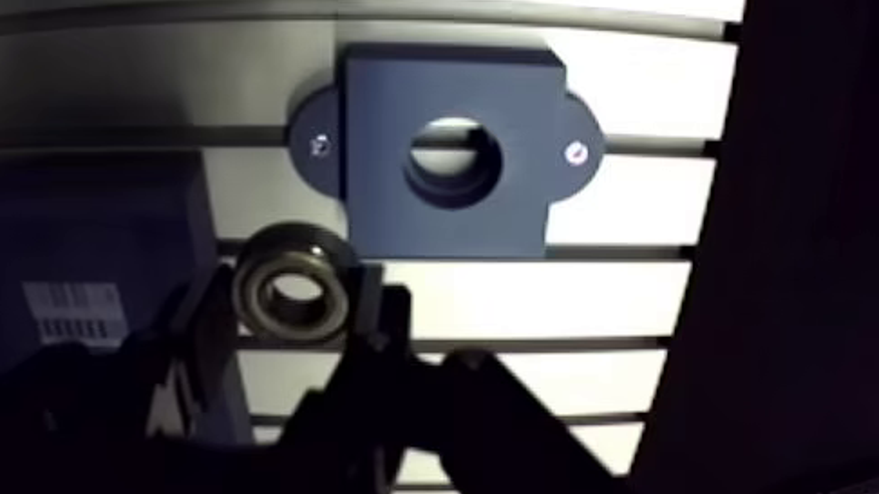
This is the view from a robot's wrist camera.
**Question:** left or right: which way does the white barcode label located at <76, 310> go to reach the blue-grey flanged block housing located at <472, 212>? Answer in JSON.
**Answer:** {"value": "right"}

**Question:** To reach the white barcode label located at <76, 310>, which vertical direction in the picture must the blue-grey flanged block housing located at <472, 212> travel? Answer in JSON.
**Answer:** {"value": "down"}

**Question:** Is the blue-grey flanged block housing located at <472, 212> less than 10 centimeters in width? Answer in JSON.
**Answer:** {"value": true}

